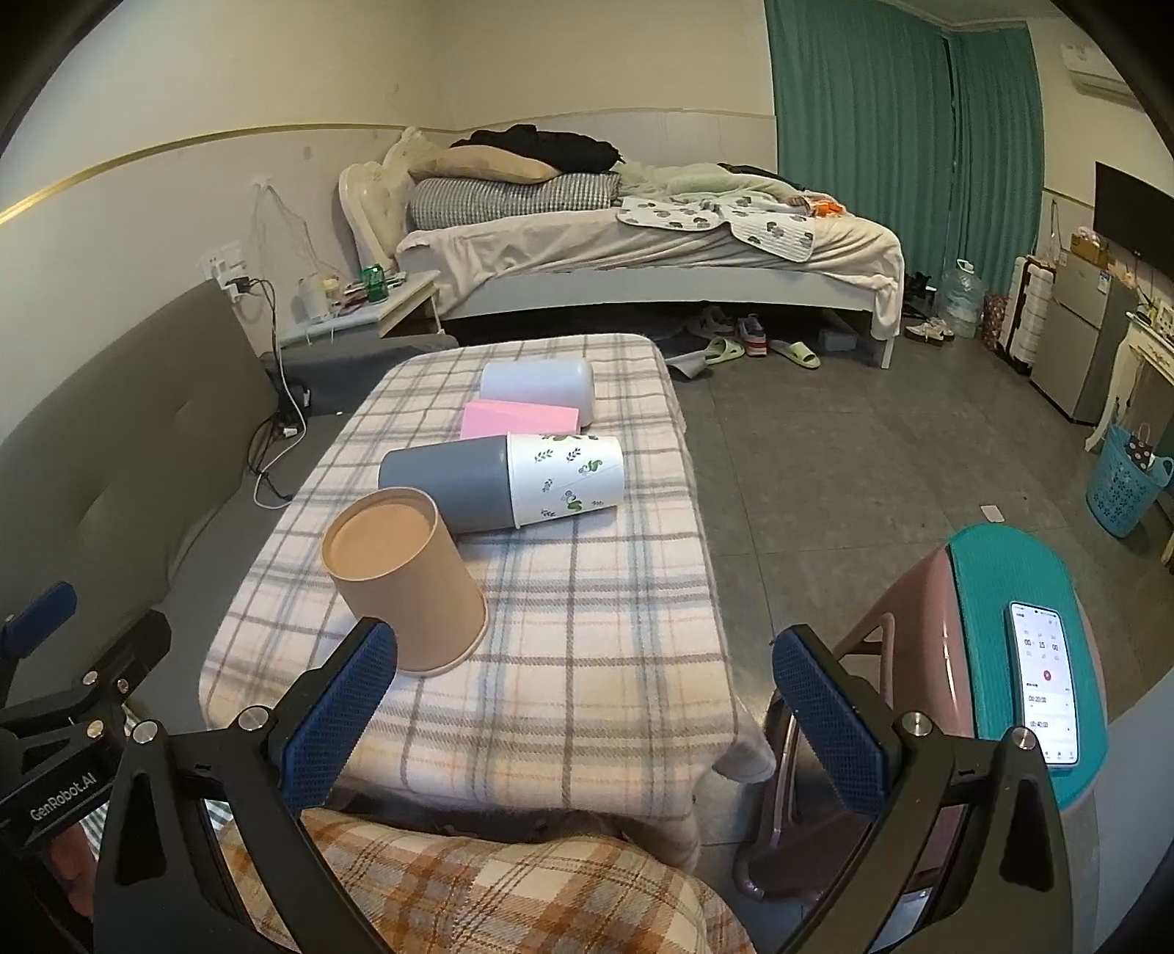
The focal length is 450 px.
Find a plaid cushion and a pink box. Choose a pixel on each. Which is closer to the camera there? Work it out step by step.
Plaid cushion: at (442, 203), depth ≈ 149.4 cm
Pink box: at (486, 419), depth ≈ 36.4 cm
Comparison: 36.4 < 149.4
Closer to the camera: pink box
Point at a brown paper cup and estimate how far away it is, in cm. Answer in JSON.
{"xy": [393, 561], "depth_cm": 22.1}
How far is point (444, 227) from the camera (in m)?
1.509
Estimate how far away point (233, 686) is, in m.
0.239
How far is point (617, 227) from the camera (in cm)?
138.5
